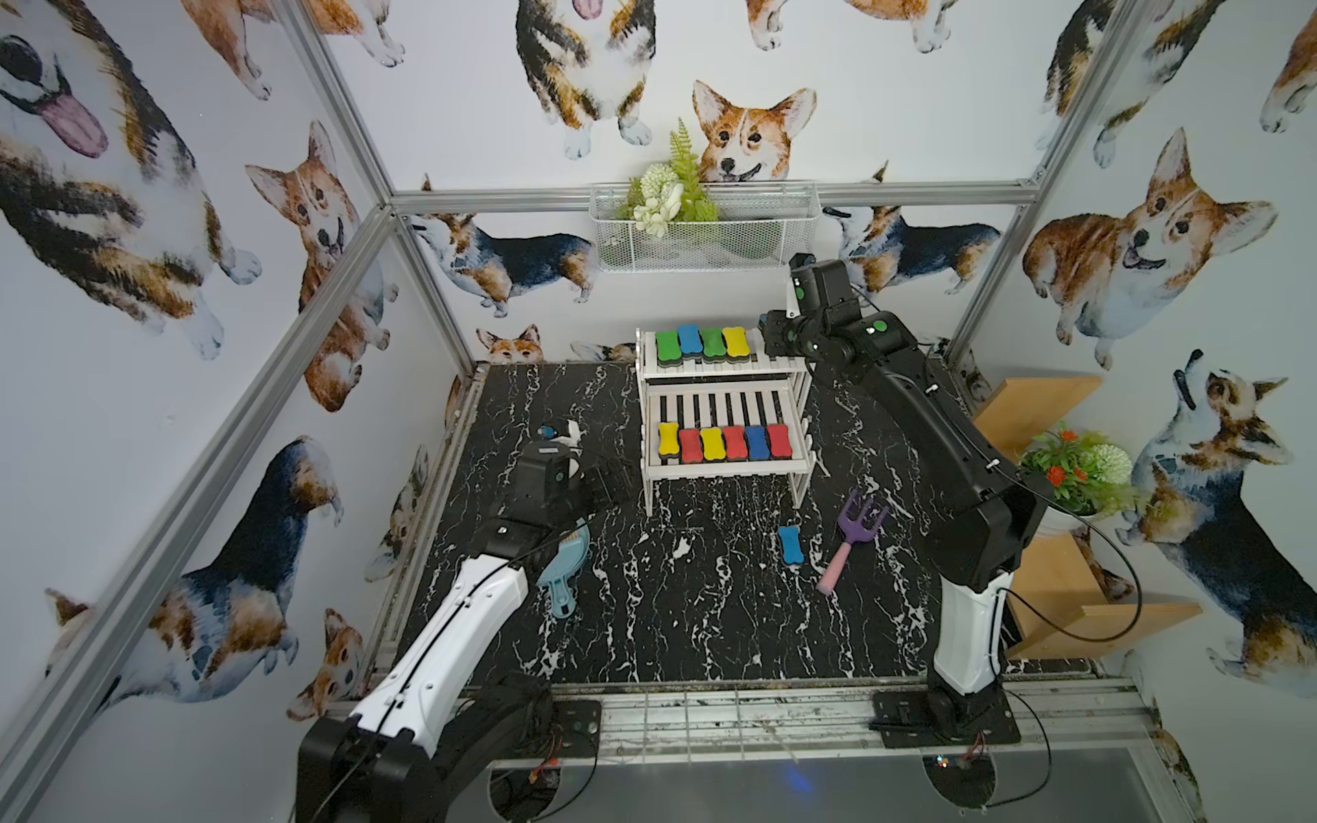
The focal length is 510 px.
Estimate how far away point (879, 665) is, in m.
0.81
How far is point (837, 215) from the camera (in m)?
1.01
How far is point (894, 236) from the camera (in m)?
1.05
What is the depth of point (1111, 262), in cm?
82.7
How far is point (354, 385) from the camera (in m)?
0.85
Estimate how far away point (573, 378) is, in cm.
122.3
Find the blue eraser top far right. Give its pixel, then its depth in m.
(792, 553), 0.914 m
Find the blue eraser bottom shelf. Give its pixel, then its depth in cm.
(758, 448), 89.6 cm
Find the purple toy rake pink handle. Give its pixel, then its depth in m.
(863, 527), 0.959 m
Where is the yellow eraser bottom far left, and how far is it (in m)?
(668, 431), 0.931 m
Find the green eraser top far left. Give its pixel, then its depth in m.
(667, 348), 0.869 m
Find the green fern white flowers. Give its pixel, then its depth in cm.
(660, 191), 81.4 cm
